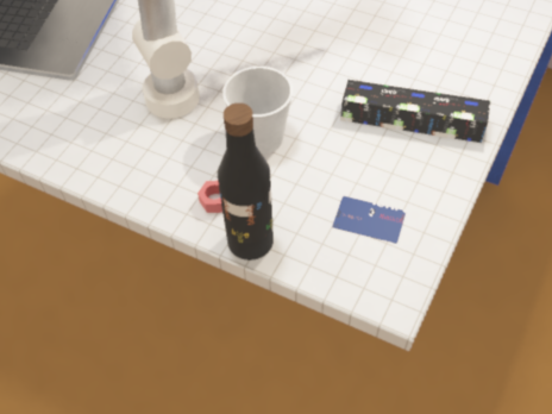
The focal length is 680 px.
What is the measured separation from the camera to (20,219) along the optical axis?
1.983m

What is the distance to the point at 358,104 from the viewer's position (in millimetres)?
955

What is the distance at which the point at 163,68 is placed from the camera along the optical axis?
926 mm

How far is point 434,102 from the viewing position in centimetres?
94.8

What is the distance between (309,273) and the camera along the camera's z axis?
0.841 metres

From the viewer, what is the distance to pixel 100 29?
1109mm

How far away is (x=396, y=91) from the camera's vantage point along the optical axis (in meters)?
0.964

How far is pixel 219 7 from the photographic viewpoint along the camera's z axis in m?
1.146
